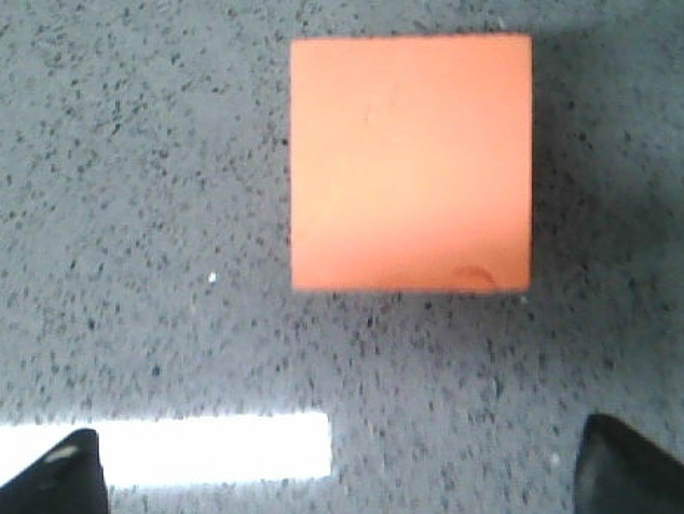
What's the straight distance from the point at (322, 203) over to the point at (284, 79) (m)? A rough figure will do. 0.08 m.
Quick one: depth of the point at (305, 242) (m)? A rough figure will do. 0.18 m.
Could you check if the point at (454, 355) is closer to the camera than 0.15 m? No.
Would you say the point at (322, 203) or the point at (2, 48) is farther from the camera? The point at (2, 48).
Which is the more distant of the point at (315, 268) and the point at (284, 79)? The point at (284, 79).
